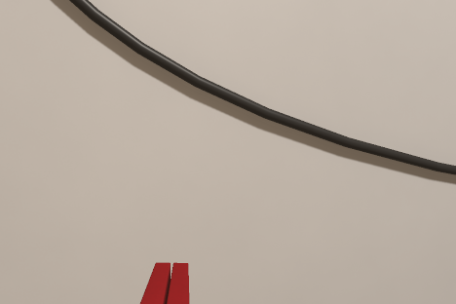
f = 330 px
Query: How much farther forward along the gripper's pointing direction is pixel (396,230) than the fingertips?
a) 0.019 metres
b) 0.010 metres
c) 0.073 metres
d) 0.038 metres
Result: c
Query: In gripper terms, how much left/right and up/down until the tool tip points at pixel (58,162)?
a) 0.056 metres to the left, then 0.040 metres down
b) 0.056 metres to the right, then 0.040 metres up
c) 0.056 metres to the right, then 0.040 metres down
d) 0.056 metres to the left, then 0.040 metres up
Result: d
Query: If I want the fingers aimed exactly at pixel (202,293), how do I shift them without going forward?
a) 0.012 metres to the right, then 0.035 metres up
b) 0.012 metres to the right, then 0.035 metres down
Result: b
